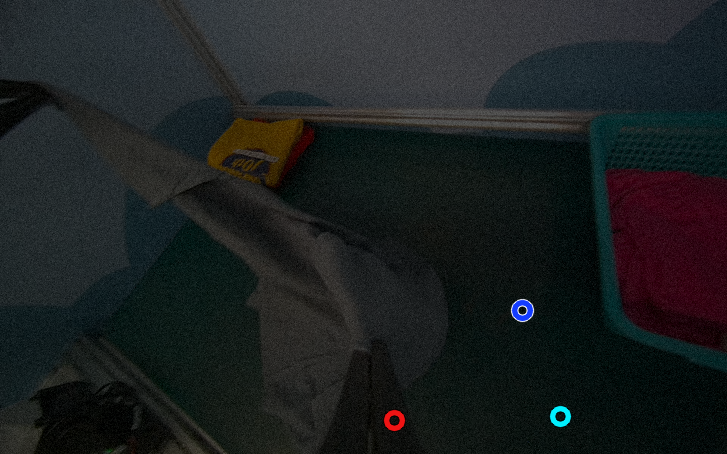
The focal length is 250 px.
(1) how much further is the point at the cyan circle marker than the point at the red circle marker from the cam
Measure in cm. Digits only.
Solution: 26.3
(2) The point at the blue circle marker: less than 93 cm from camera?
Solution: yes
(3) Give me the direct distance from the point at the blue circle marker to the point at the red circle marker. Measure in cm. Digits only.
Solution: 42.3
